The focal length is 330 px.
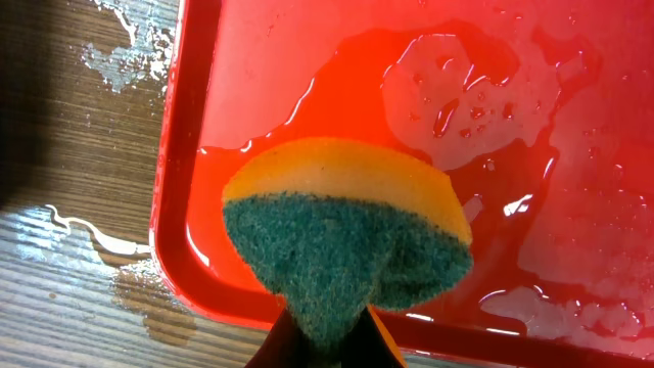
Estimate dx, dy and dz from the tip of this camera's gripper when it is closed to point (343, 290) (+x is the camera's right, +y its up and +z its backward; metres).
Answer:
(0.004, 0.012, 0.026)

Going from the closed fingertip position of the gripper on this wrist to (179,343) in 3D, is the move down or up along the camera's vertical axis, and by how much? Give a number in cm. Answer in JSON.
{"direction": "down", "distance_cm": 6.5}

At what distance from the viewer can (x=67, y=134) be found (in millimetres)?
168

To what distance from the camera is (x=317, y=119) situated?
0.566 feet

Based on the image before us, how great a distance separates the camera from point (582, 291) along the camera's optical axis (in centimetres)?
21.0

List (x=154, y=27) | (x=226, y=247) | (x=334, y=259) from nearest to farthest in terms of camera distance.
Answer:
(x=334, y=259), (x=154, y=27), (x=226, y=247)

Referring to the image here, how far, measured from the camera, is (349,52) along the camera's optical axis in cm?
16.5

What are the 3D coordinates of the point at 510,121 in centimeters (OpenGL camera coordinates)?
(10.0, 3.5, -17.9)

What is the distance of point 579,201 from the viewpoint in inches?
7.63

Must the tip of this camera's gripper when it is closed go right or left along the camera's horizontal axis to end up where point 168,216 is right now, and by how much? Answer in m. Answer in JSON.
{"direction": "left", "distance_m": 0.081}

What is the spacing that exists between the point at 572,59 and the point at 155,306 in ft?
0.888

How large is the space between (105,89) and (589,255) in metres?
0.290

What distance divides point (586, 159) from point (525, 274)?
7.6 centimetres

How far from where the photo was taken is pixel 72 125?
16.7 cm

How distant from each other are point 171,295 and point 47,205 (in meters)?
0.082

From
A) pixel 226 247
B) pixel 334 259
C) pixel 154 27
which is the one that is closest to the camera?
pixel 334 259

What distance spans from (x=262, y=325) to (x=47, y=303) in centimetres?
12.8

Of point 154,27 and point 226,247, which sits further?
point 226,247

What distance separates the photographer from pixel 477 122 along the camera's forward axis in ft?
0.585

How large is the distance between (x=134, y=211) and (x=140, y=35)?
0.091 metres

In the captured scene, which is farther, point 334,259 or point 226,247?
point 226,247

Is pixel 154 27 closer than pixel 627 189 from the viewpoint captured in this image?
Yes

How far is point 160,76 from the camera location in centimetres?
16.4

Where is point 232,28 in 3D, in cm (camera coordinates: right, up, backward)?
(-4.6, 7.6, -15.9)

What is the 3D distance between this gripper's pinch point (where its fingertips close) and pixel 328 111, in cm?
10.5

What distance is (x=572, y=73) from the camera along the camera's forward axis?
0.174 metres

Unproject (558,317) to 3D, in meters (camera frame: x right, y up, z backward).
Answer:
(0.151, -0.087, -0.215)
